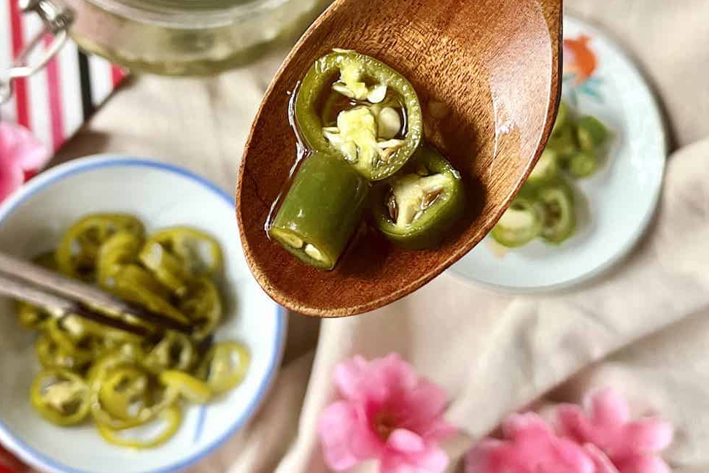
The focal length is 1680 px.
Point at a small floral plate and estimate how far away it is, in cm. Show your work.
Location: (598, 194)
Edges: (547, 290), (633, 66)
Size in pixels = √((633 − 547)² + (290 − 66)²) = 240 px
Real size ≈ 7.5 cm
Distance = focal length × real size ÷ size in pixels = 1680 × 7.5 ÷ 240 = 52.5 cm
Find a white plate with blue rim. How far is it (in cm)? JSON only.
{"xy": [12, 345], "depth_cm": 51.7}
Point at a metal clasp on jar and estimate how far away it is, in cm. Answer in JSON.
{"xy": [30, 3], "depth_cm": 46.8}
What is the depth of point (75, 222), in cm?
51.7
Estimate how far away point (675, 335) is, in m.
0.53
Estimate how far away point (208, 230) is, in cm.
52.1
